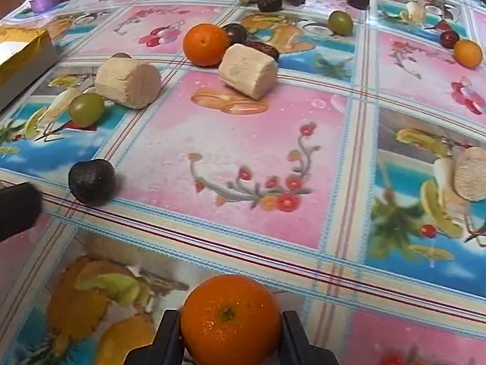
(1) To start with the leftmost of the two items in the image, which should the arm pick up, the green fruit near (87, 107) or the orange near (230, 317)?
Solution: the green fruit
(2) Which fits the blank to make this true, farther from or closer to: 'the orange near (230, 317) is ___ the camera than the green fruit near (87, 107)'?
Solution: closer to
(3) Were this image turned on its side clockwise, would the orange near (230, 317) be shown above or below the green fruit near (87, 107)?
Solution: below
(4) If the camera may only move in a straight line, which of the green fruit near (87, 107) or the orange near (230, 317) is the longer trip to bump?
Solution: the green fruit
